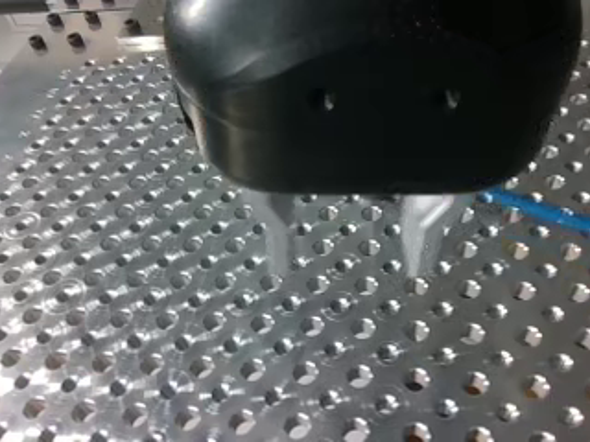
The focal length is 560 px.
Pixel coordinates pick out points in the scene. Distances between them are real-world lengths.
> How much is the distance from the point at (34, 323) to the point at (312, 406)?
~126 millimeters.
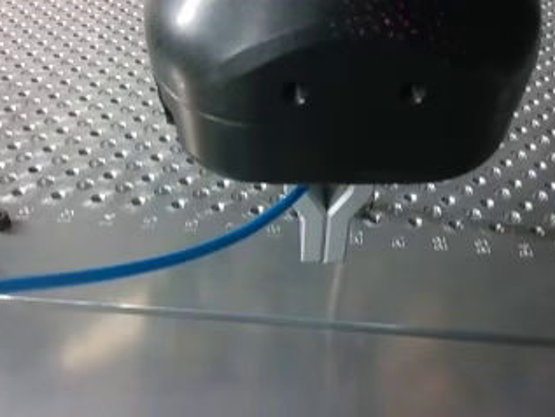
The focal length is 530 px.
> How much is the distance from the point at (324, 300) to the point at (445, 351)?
~51 millimeters.
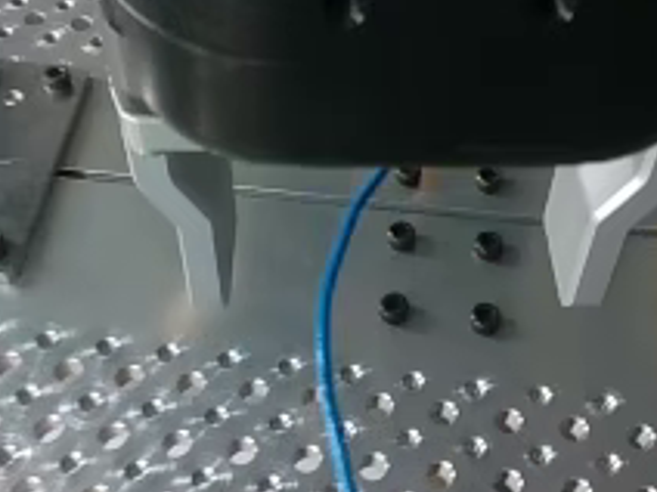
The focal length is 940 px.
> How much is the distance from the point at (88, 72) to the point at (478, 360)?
~196 millimeters.
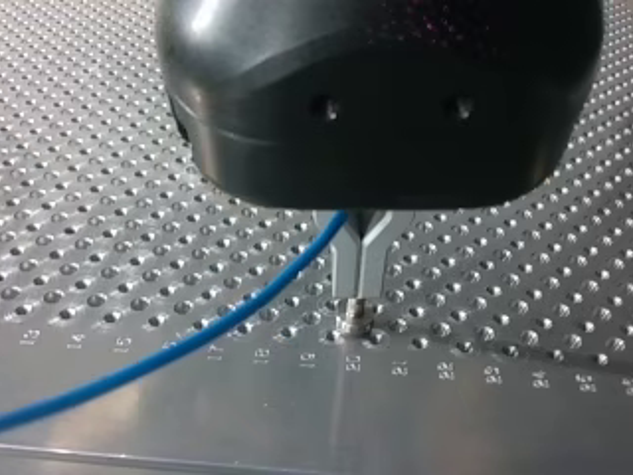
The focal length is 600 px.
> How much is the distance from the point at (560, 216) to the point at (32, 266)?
~293 millimeters.
